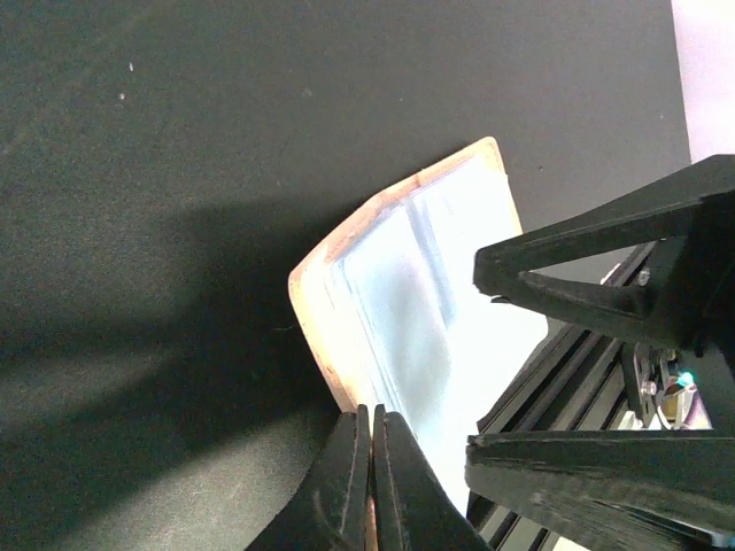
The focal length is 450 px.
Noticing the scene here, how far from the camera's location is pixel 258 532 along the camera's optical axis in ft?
0.406

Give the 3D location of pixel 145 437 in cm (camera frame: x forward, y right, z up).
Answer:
(10.4, -5.2, -3.7)

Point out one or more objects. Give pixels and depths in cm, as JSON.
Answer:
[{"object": "card holder", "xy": [391, 287], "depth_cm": 12.8}]

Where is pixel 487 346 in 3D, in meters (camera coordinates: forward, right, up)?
(0.184, 0.049, -0.027)

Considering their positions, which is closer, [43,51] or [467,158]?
[43,51]

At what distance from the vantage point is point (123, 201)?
0.337 feet

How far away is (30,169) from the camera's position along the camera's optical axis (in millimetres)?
91

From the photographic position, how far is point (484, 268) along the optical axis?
5.74 inches

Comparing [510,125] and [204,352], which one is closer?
[204,352]

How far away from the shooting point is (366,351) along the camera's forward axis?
0.108 m

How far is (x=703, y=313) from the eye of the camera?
14.3 cm

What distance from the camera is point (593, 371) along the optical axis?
290 mm

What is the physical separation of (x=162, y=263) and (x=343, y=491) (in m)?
0.074

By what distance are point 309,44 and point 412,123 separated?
51 mm

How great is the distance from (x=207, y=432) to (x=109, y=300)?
0.041 meters

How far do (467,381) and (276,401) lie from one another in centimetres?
7.3

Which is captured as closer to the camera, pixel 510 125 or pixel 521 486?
pixel 521 486

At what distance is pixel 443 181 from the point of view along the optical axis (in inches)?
6.83
